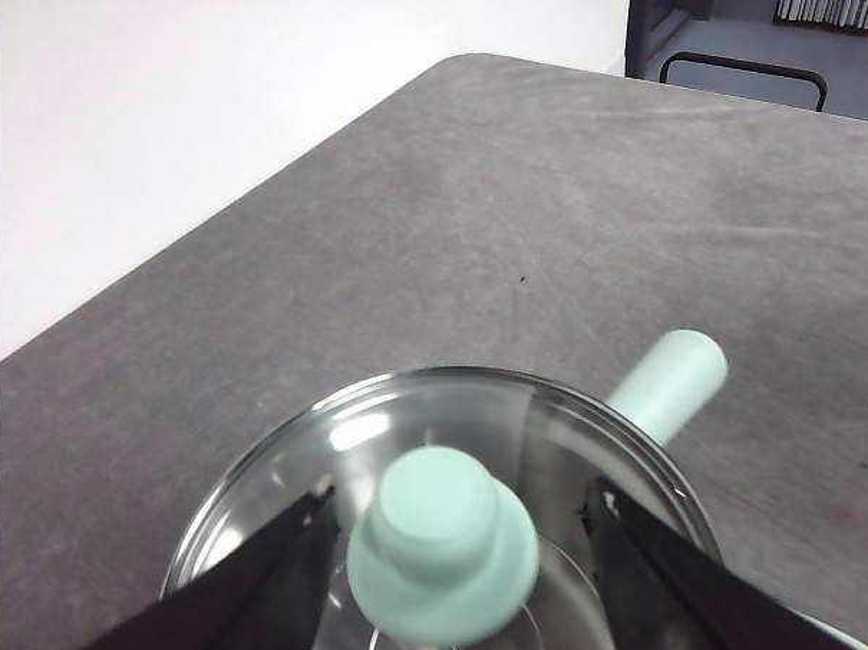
Suppose the image is rotated 180 degrees. Which of the mint-green knob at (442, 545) or the lid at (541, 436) would end up nearer the bottom edge?
[A] the mint-green knob [B] the lid

B

If the two objects were actually the same size, which would look bigger in the image, the mint-green knob or the lid?
[A] the lid [B] the mint-green knob

B

Cropping in from just one edge, from which edge, bottom or top, would the mint-green knob survive longer than the lid?
[A] top [B] bottom

A

If the mint-green knob is ranked as less distant from the camera than the lid, is that ranking wrong or correct?
[A] correct [B] wrong

A

